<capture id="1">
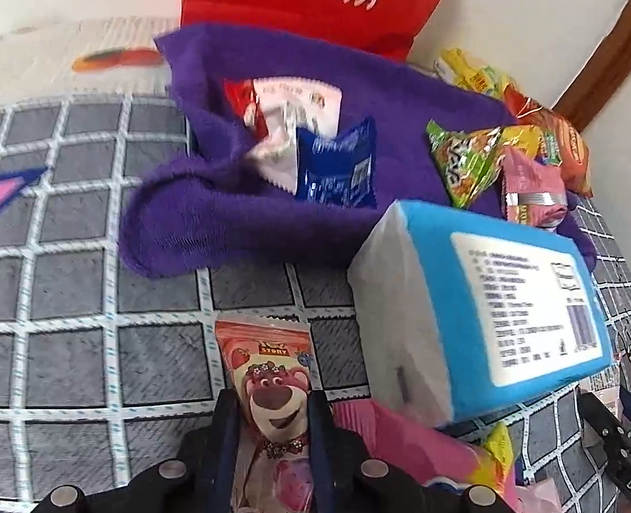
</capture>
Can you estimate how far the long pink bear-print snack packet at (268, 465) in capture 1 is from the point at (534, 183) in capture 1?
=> Just about 280 mm.
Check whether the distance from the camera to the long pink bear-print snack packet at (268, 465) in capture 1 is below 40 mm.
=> no
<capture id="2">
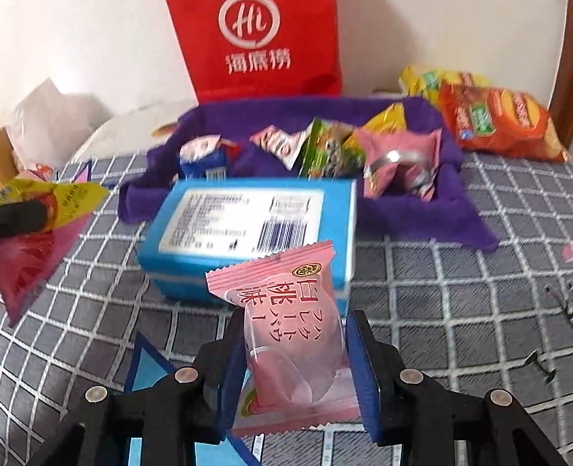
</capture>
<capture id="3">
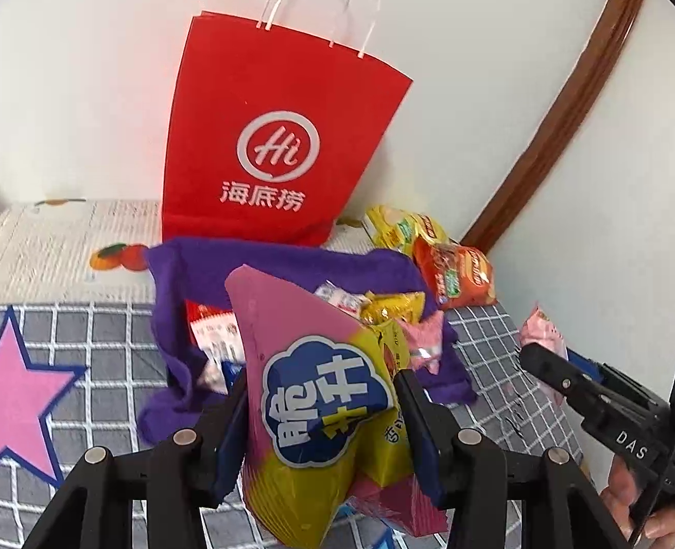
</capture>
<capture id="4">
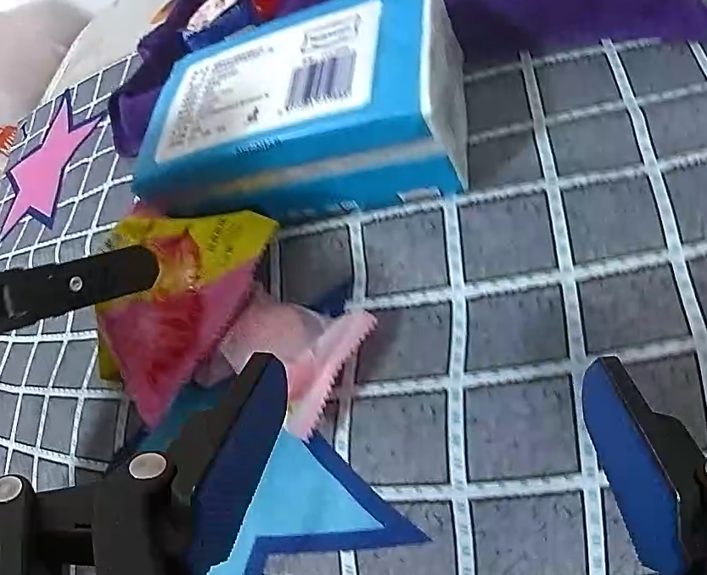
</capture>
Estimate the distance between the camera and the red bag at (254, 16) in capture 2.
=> The camera is 330 mm from the red bag at (254, 16) in capture 2.
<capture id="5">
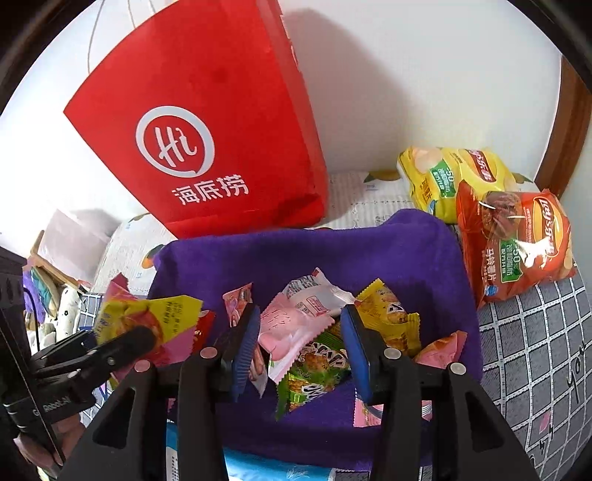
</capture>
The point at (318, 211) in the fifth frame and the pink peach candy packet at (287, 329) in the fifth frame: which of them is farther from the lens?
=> The point at (318, 211) in the fifth frame is deeper.
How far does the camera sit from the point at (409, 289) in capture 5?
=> Looks like 198 mm.
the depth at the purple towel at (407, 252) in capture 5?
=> 200 mm.
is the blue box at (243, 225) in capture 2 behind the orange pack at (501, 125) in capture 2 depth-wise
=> no
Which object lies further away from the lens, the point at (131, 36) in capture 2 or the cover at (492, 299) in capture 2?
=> The point at (131, 36) in capture 2 is more distant.
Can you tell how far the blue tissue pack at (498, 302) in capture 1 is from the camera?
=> Roughly 130 mm from the viewpoint.
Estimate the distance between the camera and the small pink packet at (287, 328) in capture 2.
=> The small pink packet at (287, 328) in capture 2 sits about 101 mm away.
